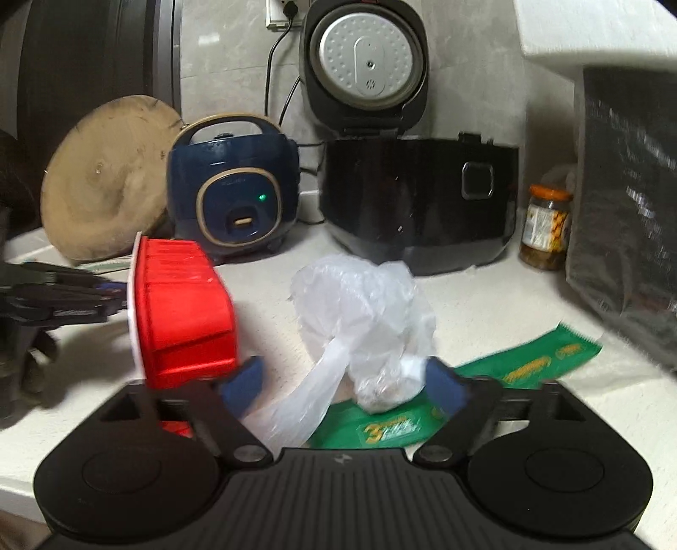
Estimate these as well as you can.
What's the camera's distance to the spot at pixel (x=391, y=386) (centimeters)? About 14.8cm
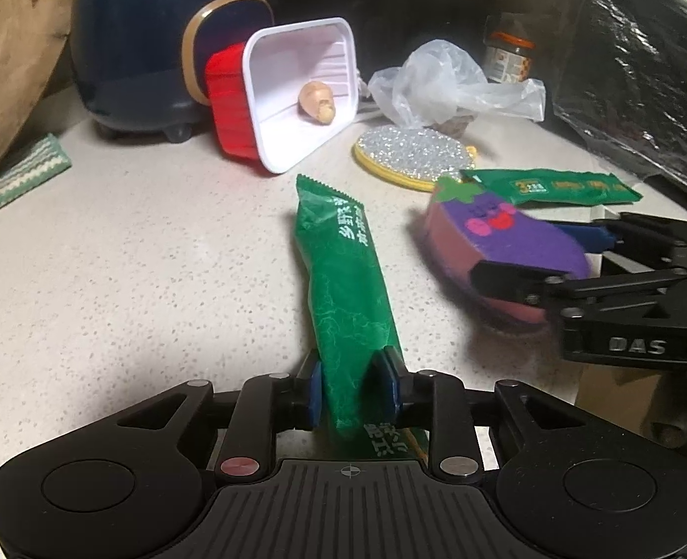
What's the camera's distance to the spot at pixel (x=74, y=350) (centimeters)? About 16.0cm
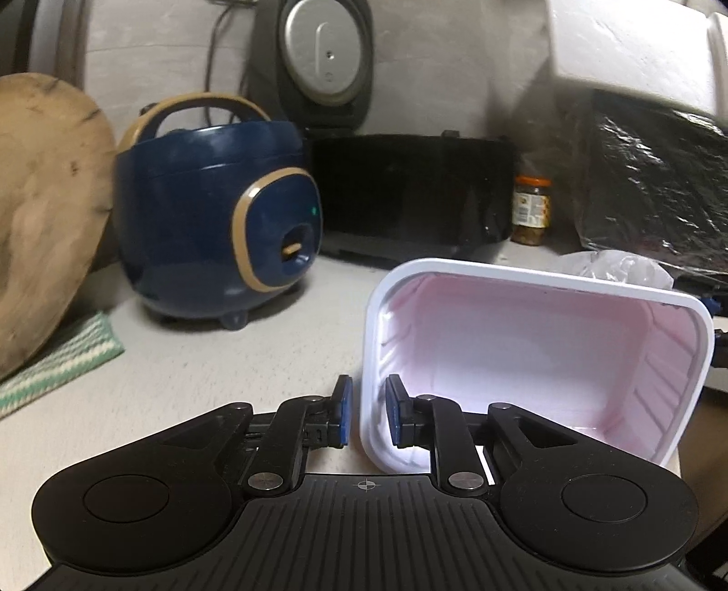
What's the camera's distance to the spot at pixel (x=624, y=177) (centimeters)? About 35.3cm
